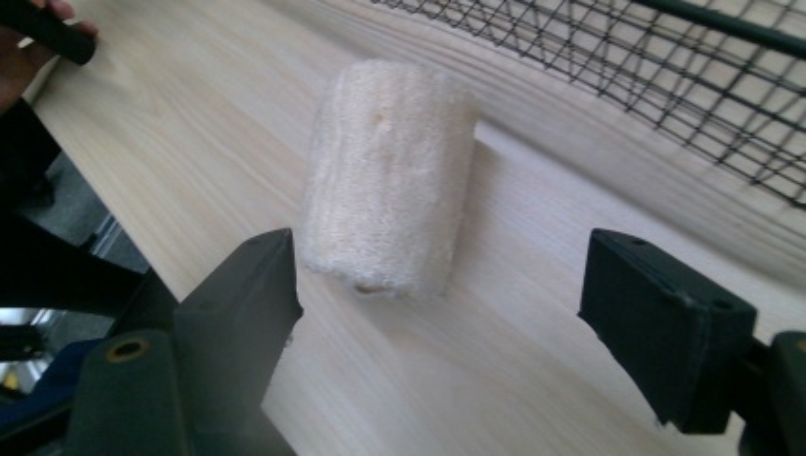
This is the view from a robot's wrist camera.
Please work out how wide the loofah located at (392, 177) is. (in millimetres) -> 60 millimetres.
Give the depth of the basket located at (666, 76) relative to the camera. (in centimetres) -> 16.8 centimetres.
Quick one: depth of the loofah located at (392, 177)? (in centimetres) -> 14.1 centimetres.
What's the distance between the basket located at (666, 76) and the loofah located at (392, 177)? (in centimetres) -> 12.3 centimetres.
